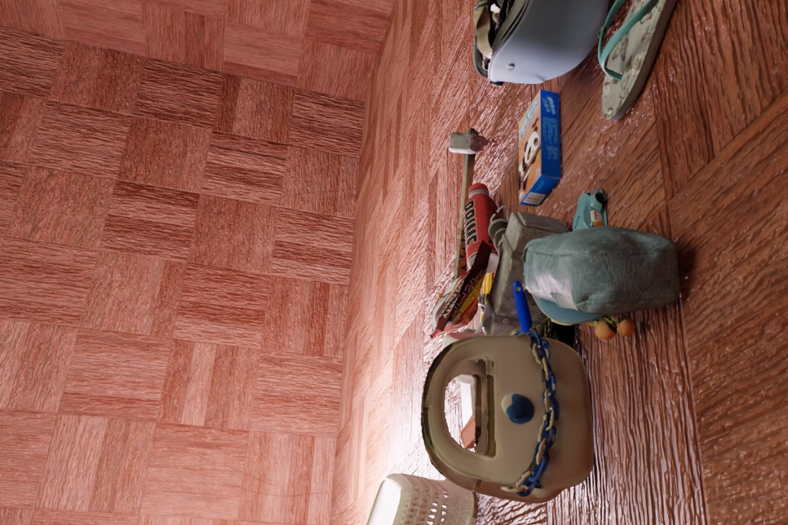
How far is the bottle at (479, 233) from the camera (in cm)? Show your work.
Edge pixels: (484, 184), (485, 271)
Real size across the view: about 15.2 cm
Apparent size = sqrt((485 - 484)^2 + (271 - 184)^2) = 87 px
Focal length: about 750 px
Distance = focal length * real size / apparent size = 750 * 15.2 / 87 = 131.0 cm
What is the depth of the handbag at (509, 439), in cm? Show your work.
Edge pixels: (421, 420), (593, 420)
Real size across the view: about 19.8 cm
Apparent size = 593 - 421 = 172 px
Distance = focal length * real size / apparent size = 750 * 19.8 / 172 = 86.3 cm
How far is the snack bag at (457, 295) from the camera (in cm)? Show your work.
Edge pixels: (492, 251), (431, 334)
Real size across the view: about 15.0 cm
Apparent size = sqrt((492 - 431)^2 + (334 - 251)^2) = 103 px
Distance = focal length * real size / apparent size = 750 * 15.0 / 103 = 109.2 cm
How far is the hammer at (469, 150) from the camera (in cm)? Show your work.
Edge pixels: (457, 131), (457, 277)
Real size across the view: about 27.5 cm
Apparent size = 277 - 131 = 146 px
Distance = focal length * real size / apparent size = 750 * 27.5 / 146 = 141.3 cm
